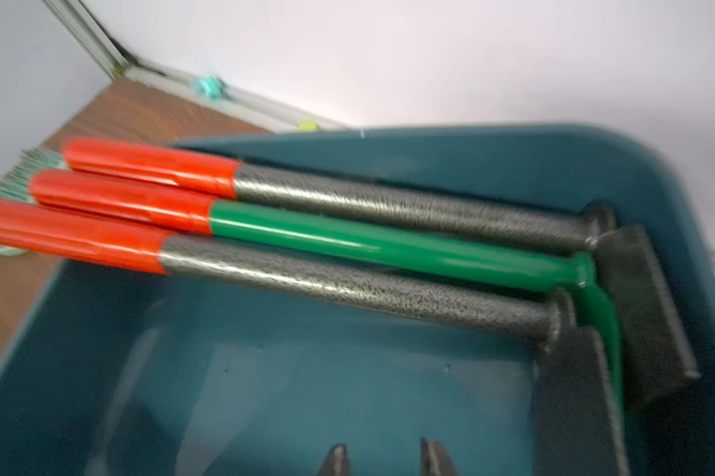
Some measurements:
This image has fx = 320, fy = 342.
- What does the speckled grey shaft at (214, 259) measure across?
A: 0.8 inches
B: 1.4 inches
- A: 0.8 inches
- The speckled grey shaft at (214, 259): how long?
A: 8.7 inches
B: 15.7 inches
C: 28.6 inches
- A: 8.7 inches
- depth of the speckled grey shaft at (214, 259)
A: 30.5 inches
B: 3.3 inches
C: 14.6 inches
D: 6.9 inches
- D: 6.9 inches
